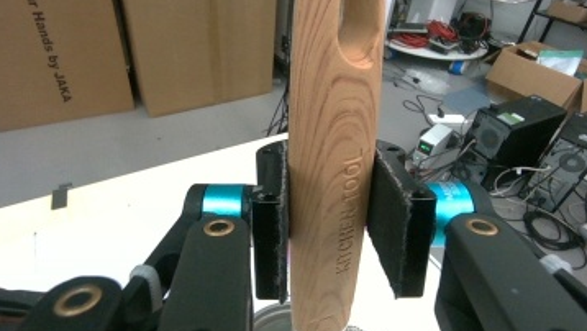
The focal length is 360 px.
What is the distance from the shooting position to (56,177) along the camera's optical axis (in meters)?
1.461

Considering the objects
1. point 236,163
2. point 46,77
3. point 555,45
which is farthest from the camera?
point 555,45

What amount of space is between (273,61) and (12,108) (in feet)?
4.259

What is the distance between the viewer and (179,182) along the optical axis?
613mm

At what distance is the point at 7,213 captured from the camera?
52.9 cm

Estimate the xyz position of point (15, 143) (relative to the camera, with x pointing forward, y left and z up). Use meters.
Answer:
(1.599, 1.269, 0.101)

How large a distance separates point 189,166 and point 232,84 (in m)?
1.440

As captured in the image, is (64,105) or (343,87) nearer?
(343,87)

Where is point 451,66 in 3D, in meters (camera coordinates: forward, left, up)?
(2.758, -1.230, 0.773)

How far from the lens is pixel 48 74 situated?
1570 mm

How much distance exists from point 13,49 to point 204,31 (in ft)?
2.625

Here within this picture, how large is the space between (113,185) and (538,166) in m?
1.710

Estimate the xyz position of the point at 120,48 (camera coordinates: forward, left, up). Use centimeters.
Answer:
(165.8, 81.9, 55.6)

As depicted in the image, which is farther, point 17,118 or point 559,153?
point 17,118

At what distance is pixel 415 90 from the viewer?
243.8 cm

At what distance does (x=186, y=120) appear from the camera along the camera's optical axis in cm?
187.0

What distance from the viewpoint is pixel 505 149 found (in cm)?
148.0

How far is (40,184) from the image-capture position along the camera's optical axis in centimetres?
142.8

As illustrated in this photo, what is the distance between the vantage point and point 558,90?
2.069 m

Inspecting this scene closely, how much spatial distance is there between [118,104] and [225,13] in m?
0.716

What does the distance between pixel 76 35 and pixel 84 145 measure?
489 millimetres

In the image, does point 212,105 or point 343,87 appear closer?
point 343,87

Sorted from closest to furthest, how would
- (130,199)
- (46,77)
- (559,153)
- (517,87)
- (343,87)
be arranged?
(343,87), (130,199), (559,153), (46,77), (517,87)
